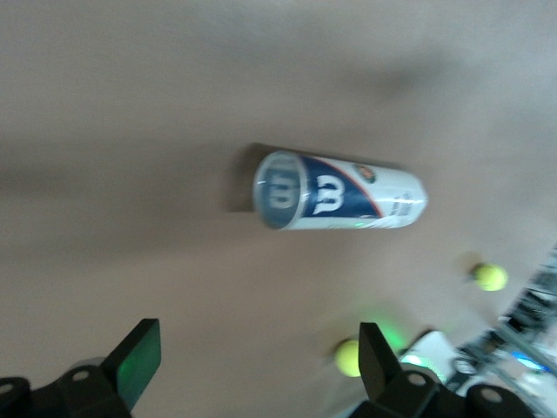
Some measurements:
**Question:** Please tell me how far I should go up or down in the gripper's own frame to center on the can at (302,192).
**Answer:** Move the gripper 2.7 in up.

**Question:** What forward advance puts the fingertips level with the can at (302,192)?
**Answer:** Estimated 5.7 in.

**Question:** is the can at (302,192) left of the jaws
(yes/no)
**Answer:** No.

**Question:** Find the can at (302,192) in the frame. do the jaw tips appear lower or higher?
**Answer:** The jaw tips are lower in the frame.

